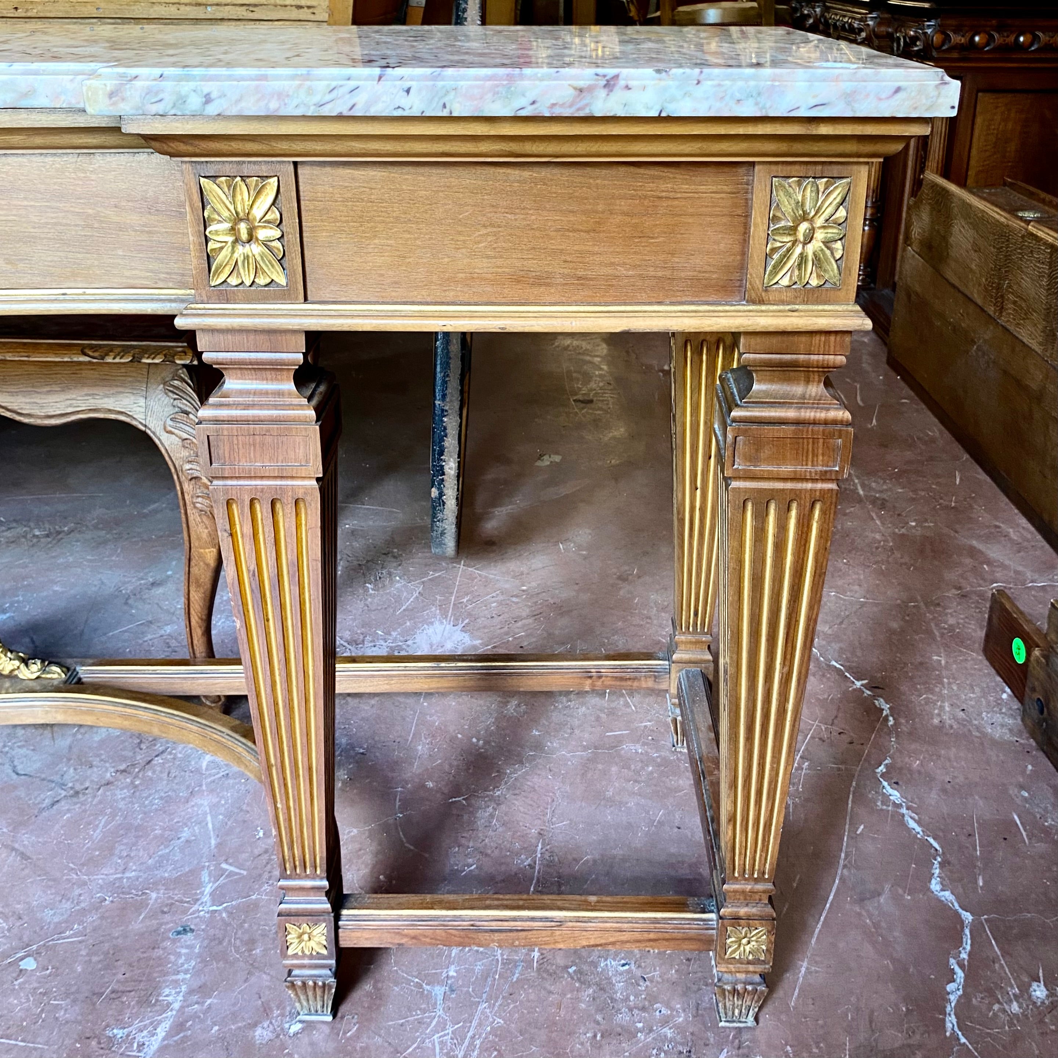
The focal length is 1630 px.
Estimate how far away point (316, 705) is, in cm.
154.6
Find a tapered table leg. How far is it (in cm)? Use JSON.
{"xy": [282, 617], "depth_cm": 150.3}
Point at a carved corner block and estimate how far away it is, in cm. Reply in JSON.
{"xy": [244, 232], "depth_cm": 134.4}
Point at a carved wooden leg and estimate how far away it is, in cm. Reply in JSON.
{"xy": [766, 620], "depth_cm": 148.9}
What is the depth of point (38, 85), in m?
1.324
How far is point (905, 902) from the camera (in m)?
1.823
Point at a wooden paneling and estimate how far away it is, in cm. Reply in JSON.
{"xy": [524, 232], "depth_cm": 134.5}
